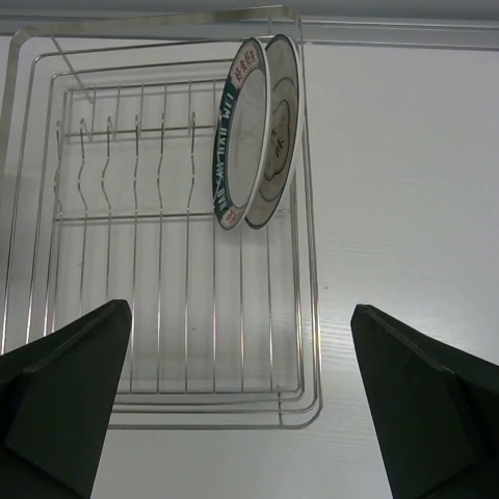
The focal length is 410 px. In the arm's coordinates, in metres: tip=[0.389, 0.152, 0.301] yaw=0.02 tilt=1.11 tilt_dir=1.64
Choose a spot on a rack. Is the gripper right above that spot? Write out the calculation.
Rack: at (103, 194)
Going straight down, the gripper lands at: (272, 344)
Offset right in the picture ≈ -0.199 m
Offset up in the picture ≈ 0.181 m
Picture right, in the arm's axes = (cos(yaw), sin(yaw)) = (cos(0.02), sin(0.02)) = (1.000, 0.020)
Picture up, in the arm's axes = (-sin(yaw), cos(yaw)) = (-0.020, 1.000)
Move = offset right × picture right + offset up × picture up = -0.199 × (1.000, 0.020) + 0.181 × (-0.020, 1.000) = (-0.203, 0.177) m
Goal = tip + move = (0.389, 0.152) + (-0.203, 0.177) = (0.186, 0.329) m
Length of the move = √((-0.203)² + 0.177²) = 0.269 m
Lined up (within 0.02 m)? 0.269 ≥ 0.02, so no
